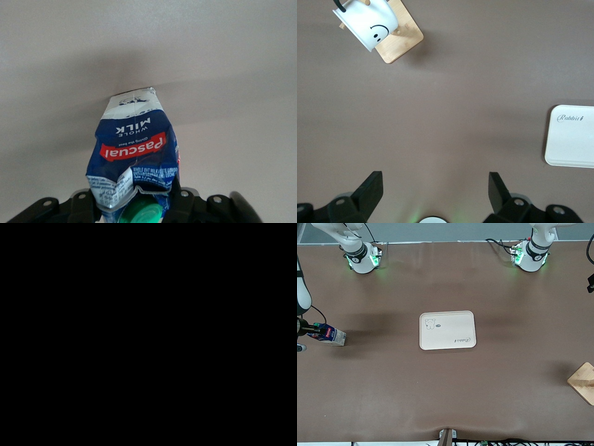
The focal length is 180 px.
depth of the surface at (x=238, y=159) relative to the surface at (x=71, y=112), how much more
Tell me briefly. About 6.7 cm.
Determine whether the milk at (x=134, y=144) or the surface at (x=101, y=61) is closer to the camera. Tell me briefly. The milk at (x=134, y=144), it seems.
Find the distance between the surface at (x=278, y=142) and the camera. Tell me briefly. Depth: 35.9 cm.
Compare the depth of the surface at (x=29, y=175) and the surface at (x=23, y=23). Which is farther? Tell me briefly. The surface at (x=29, y=175) is further away.
Any idea how far the milk at (x=134, y=144) is from the surface at (x=71, y=112)? Tell me briefly. Somewhere around 19.9 cm.
I need to know if the surface at (x=81, y=150) is closer than 10 cm to the camera. Answer yes or no. No
